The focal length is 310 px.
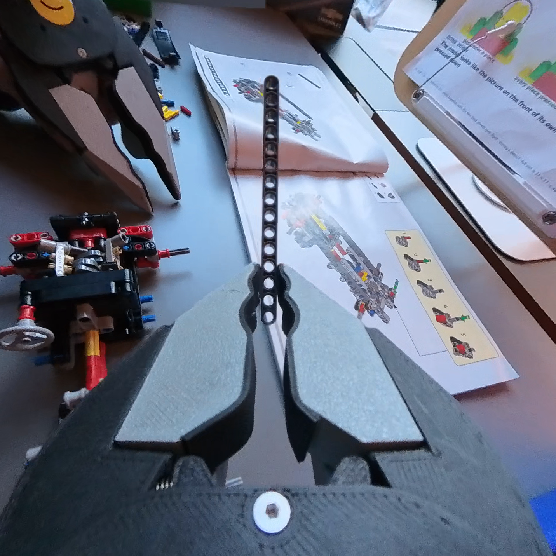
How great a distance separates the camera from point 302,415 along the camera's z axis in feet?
0.225

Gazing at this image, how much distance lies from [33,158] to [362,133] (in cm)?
35.9

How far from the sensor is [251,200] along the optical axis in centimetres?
30.9

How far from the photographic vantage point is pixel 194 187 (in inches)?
12.14

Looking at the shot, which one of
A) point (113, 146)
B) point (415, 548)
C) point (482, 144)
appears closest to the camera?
point (415, 548)

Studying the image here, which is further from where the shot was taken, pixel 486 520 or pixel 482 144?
pixel 482 144

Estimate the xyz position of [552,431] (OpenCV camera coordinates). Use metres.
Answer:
(0.212, 0.119, 0.241)

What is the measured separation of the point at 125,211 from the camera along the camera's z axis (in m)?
0.271

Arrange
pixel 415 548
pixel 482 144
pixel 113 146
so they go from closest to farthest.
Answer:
pixel 415 548
pixel 113 146
pixel 482 144

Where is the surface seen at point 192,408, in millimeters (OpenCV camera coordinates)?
(-19, 30, 68)

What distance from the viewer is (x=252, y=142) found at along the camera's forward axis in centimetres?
32.1

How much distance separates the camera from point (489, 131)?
1.064 ft

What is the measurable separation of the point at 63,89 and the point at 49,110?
19 mm

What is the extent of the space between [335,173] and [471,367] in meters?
0.243

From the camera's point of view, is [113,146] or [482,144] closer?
[113,146]

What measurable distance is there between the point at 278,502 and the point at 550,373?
0.330 meters

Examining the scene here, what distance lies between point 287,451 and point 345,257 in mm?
175

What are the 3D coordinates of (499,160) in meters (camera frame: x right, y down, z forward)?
(0.213, -0.112, 0.316)

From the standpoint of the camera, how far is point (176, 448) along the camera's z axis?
0.060 m

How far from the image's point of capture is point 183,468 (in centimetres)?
5.6

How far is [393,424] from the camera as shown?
0.219ft

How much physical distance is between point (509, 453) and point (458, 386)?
0.174 feet

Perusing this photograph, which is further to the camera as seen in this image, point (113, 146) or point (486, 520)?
point (113, 146)
